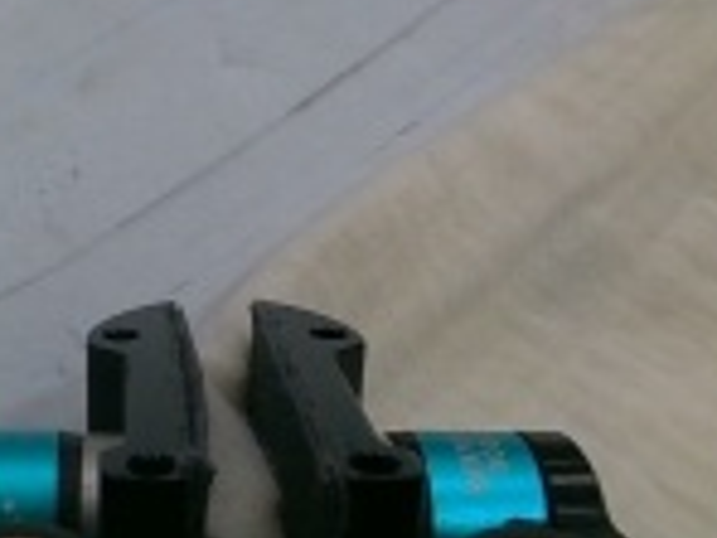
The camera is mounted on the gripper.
Give me the depth of the surface at x=680, y=70. Report lengths in cm. Say it as you would aloud. Sixteen centimetres
Give me the depth of the surface at x=123, y=215. Report lengths in cm. Say it as you would aloud. Thirteen centimetres
Give me the depth of the surface at x=176, y=404. Report lengths in cm. Say it as you would aloud. Eight centimetres
Give me the depth of the surface at x=327, y=307. Report lengths in cm. Say it as you would aloud. Eleven centimetres
Give me the depth of the surface at x=75, y=176. Report lengths in cm. Say it as you would aloud. Thirteen centimetres
Give me the depth of the surface at x=423, y=2. Report lengths in cm. Say it as you would aloud. Sixteen centimetres
Determine the distance from the surface at x=327, y=307 to the surface at x=176, y=404. Report lengths in cm. Say it as you would aloud. Three centimetres
